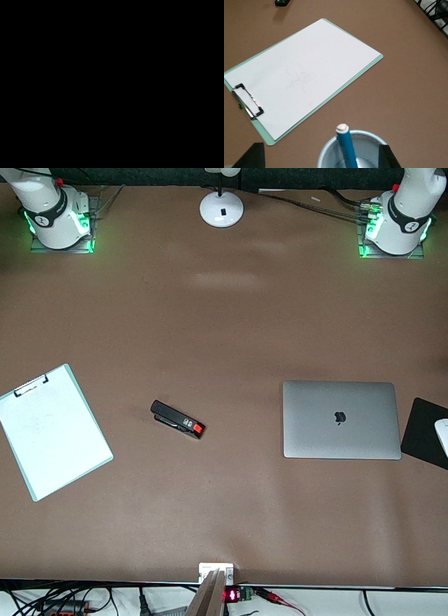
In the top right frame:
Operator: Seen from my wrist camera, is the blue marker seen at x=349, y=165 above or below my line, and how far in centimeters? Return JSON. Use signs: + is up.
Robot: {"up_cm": -5.5}
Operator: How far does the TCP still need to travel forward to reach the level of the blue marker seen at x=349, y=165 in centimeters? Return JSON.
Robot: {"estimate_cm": 6.5}
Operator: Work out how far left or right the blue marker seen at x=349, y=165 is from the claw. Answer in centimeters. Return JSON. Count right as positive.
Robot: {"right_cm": 2.8}
